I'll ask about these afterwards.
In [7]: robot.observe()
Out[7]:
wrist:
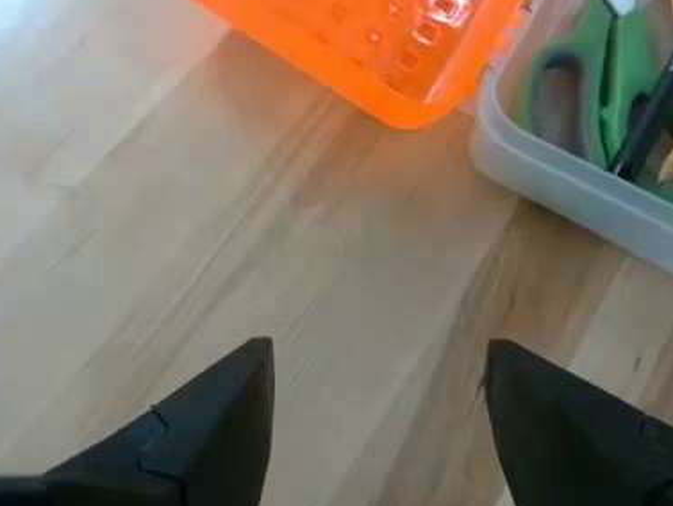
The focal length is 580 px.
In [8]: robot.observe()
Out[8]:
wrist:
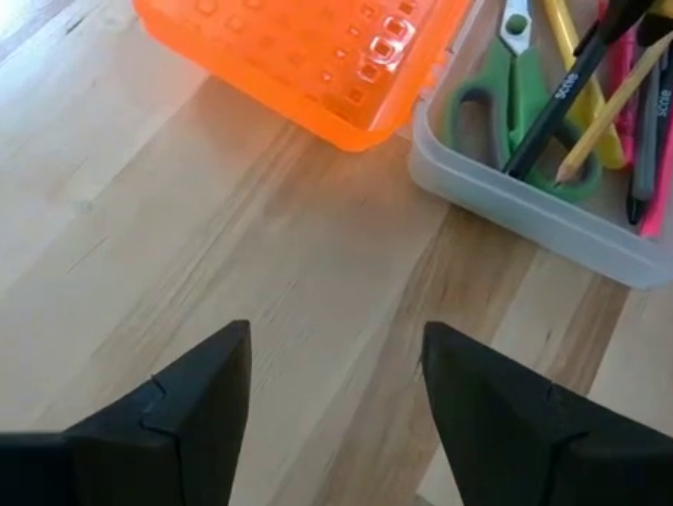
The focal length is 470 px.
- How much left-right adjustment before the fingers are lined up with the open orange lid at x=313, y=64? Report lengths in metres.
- 0.005 m left
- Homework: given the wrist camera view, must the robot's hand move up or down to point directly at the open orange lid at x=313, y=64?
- Up
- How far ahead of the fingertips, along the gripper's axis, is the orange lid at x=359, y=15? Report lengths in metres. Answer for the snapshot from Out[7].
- Roughly 0.161 m
